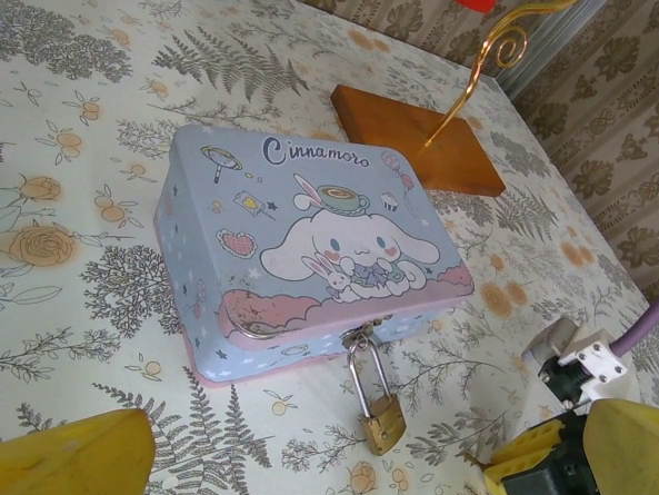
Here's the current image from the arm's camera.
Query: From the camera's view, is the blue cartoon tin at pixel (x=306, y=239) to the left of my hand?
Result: yes
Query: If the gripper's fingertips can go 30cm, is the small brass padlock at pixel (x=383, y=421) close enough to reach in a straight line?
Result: yes
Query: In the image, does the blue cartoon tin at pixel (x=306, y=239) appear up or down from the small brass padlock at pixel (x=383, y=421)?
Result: up
